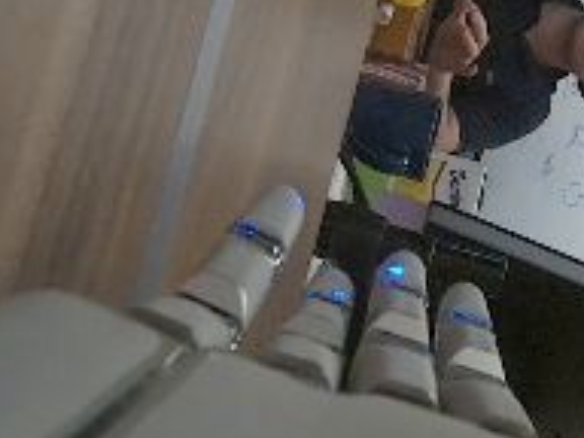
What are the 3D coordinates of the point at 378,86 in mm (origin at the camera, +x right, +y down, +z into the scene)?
(86, -121, 678)

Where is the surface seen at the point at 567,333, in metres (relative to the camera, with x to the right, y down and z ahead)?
(0.300, 0.119, 0.706)

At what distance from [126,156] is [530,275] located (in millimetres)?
532

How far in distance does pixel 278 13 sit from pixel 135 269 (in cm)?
13.4

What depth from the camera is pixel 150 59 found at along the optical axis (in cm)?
24.3

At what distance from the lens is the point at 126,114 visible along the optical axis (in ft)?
0.777

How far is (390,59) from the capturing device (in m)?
0.769

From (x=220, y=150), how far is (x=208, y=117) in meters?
0.022

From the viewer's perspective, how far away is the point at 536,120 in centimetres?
142.2

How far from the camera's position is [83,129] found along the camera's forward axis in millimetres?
218

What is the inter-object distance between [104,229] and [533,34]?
1.266 m

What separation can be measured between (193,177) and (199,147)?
0.037 feet

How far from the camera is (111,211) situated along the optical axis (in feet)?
0.801

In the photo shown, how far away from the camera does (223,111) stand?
0.306 m

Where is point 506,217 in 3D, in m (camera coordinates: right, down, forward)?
(0.613, -0.007, 1.908)

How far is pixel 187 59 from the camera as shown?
26.5 cm

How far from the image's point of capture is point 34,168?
0.666ft

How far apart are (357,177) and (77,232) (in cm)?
43.3
